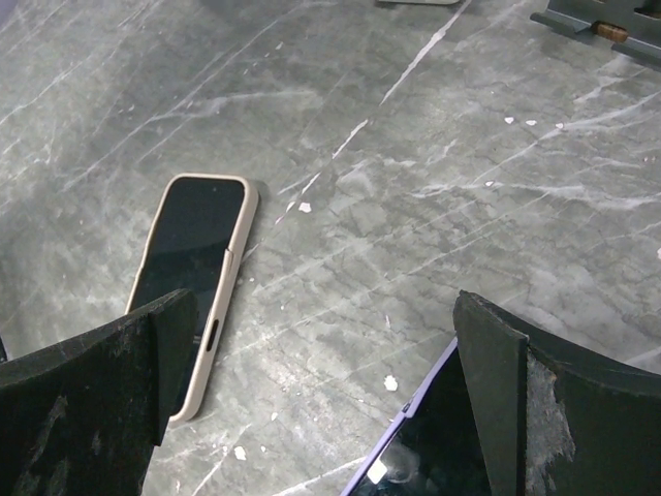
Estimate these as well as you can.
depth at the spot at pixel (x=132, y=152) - 14.1 in
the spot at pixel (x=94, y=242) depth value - 13.8 in
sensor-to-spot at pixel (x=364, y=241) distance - 9.7 in
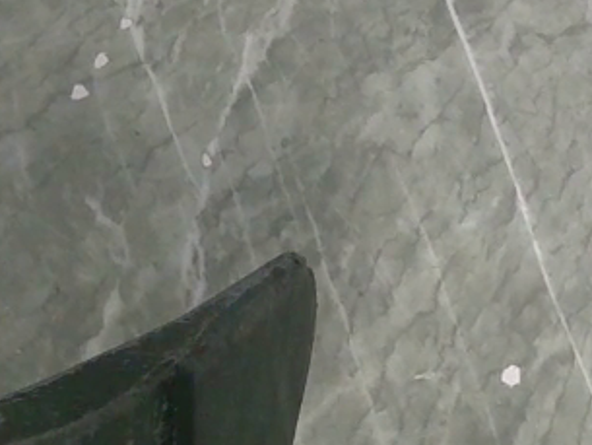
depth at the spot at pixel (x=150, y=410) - 3.5 in
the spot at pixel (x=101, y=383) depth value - 3.8 in
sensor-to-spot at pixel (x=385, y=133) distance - 10.3 in
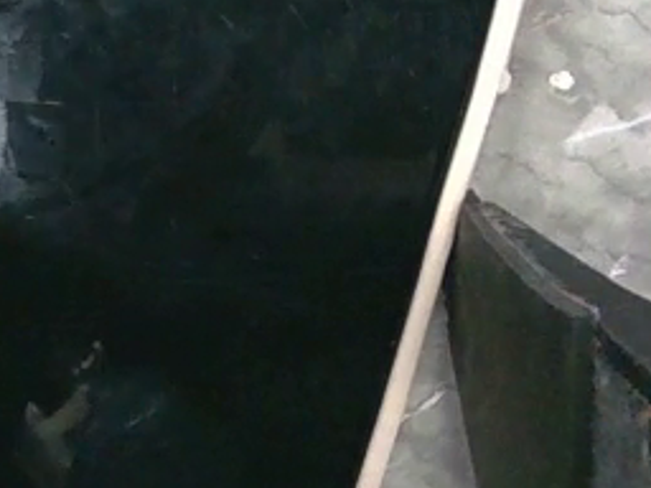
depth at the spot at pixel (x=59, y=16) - 5.8 in
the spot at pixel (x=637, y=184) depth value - 6.2 in
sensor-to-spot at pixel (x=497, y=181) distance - 6.2 in
